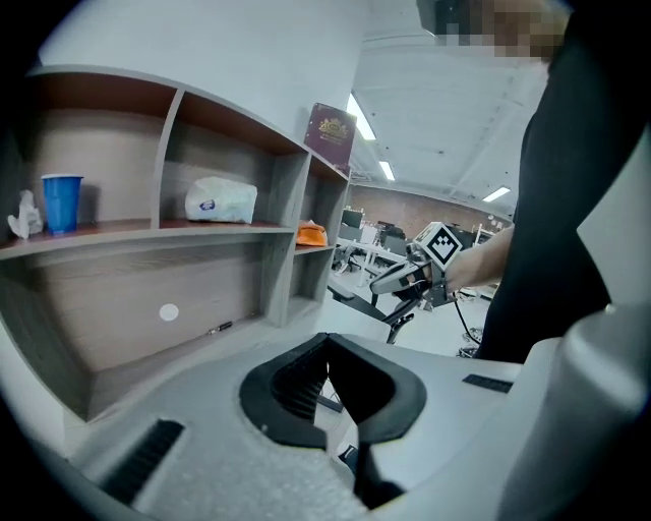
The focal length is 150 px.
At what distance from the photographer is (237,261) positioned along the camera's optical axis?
430 millimetres

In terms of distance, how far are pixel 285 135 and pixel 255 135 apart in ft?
0.236

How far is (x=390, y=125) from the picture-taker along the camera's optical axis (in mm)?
2115

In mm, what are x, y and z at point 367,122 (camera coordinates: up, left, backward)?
(1832, -592, -1641)

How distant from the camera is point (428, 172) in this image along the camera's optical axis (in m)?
3.379

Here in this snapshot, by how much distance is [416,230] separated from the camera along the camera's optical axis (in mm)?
4381

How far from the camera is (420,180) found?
4068 mm

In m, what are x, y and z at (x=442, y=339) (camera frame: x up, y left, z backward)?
(-1.088, -1.586, -1.606)

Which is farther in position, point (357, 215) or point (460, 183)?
point (460, 183)

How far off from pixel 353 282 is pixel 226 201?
9.561 ft

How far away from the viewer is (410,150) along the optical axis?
270.5 cm

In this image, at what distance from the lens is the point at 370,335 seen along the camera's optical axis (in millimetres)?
549

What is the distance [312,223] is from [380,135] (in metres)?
3.304

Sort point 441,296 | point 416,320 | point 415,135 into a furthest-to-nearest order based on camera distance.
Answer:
point 415,135, point 416,320, point 441,296

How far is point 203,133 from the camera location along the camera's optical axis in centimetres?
23.3

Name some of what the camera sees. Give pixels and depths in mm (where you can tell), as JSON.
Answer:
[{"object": "blue cup", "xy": [61, 200]}, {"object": "white packet", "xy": [220, 198], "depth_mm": 240}]

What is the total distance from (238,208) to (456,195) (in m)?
5.965

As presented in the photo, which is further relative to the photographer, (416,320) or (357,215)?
(357,215)
